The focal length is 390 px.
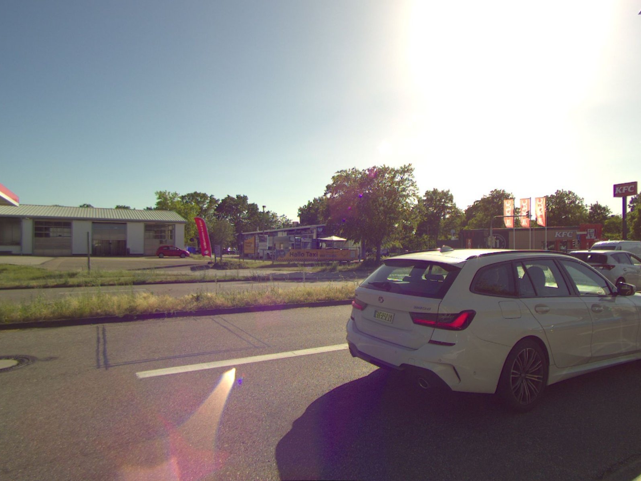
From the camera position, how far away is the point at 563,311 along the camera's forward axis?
155 inches

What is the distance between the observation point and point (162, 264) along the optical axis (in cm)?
2952

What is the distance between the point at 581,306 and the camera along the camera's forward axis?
13.5ft

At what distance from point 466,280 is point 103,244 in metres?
55.9

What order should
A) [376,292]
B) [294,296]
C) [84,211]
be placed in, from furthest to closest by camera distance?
[84,211]
[294,296]
[376,292]

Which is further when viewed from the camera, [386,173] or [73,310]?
[386,173]

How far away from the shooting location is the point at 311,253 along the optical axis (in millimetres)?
35559

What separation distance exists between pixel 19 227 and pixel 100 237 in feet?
27.0

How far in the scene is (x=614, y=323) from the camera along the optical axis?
4452 millimetres

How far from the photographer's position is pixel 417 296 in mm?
3463

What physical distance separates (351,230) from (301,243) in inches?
434

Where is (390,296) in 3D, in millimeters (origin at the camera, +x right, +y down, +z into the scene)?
(659, 505, 3705)

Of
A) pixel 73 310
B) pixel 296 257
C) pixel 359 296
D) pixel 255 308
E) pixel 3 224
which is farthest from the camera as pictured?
pixel 3 224

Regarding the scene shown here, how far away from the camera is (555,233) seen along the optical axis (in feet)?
239

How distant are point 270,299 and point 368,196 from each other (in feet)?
73.1

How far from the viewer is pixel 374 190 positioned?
105ft

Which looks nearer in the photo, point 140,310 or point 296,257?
point 140,310

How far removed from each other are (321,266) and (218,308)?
70.5 feet

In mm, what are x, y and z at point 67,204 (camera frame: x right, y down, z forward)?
(-35765, -4872, 56225)

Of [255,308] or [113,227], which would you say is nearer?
[255,308]

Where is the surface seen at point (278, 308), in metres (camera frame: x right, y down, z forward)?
(-0.96, 1.49, 8.97)

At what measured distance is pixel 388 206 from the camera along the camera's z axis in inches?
1240

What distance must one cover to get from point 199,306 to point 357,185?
23.8m
